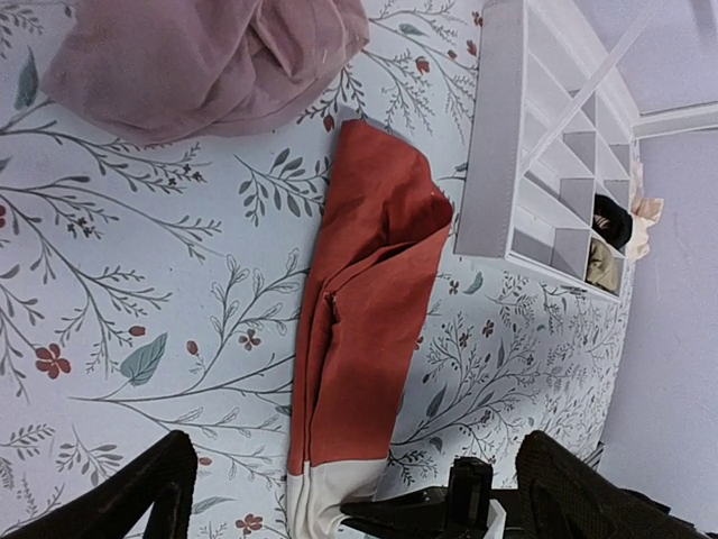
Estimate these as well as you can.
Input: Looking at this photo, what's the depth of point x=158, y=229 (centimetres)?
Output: Maybe 17 cm.
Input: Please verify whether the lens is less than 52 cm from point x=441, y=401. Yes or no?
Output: Yes
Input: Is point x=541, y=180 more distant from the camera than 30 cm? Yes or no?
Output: Yes
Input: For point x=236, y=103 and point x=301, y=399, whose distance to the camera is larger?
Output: Point x=301, y=399 is further away.
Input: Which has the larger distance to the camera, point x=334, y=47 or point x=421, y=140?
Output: I think point x=421, y=140.
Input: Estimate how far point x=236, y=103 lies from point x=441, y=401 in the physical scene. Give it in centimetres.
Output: About 27 cm.
